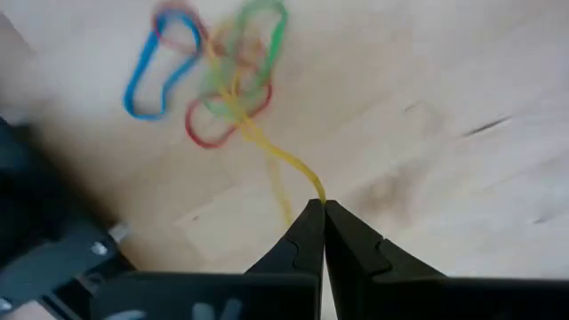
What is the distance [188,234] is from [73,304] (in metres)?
0.107

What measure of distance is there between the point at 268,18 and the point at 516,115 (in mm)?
169

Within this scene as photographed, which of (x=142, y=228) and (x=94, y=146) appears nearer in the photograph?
(x=94, y=146)

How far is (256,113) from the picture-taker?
0.190 m

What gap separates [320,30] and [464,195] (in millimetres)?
151

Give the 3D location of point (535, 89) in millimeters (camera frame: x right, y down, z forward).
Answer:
(156, -46, 178)

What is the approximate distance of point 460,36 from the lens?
6.70 inches

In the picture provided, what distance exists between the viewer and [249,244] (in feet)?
0.740

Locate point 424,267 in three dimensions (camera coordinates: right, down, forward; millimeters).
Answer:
(28, 21, 59)

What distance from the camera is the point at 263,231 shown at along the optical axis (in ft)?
0.725

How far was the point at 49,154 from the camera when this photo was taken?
0.206m

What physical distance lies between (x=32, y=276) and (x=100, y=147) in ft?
0.357

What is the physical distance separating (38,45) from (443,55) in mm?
253

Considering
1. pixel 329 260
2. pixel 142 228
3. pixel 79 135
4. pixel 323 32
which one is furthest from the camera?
pixel 142 228

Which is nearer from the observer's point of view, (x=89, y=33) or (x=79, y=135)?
(x=89, y=33)

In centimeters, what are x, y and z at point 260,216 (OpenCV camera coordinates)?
(-2.0, 4.0, 21.7)

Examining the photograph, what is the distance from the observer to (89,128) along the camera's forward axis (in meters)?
0.198

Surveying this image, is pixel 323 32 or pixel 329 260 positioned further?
pixel 323 32

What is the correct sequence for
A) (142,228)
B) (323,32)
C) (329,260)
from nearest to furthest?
(329,260) → (323,32) → (142,228)

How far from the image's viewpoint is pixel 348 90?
183 mm

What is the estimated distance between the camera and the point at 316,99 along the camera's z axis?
18.6 cm

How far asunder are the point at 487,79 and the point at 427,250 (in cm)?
12.8

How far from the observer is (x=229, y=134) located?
19.6 cm
